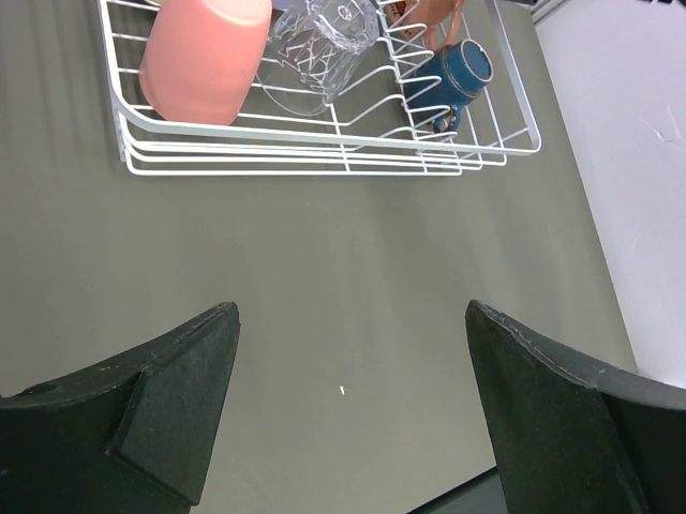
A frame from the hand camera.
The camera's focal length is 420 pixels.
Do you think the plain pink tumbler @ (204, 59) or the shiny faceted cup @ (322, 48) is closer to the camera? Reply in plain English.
The nearer one is the plain pink tumbler.
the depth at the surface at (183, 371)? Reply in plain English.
Roughly 10.2 cm.
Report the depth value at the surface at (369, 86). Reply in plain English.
47.5 cm from the camera.
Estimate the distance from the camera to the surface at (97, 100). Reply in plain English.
30.9 cm or so.
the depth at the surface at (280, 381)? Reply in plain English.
Estimated at 33.3 cm.
